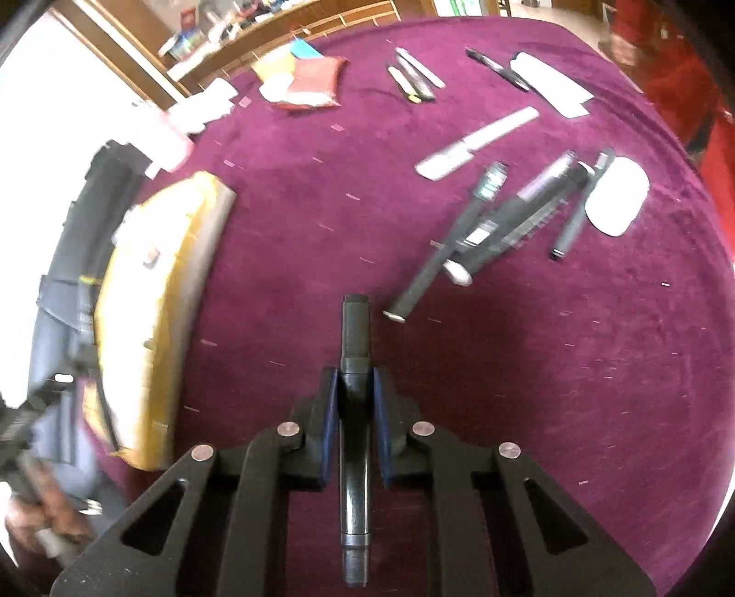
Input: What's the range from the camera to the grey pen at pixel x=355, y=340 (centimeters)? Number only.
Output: 12.7
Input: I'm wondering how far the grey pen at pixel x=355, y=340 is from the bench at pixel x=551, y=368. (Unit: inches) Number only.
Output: 4.3
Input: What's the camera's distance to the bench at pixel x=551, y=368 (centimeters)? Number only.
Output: 12.5
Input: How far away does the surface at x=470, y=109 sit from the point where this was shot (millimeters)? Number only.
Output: 208
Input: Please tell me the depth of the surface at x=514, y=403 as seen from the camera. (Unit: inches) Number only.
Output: 5.0
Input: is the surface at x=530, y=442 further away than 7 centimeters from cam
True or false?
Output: true
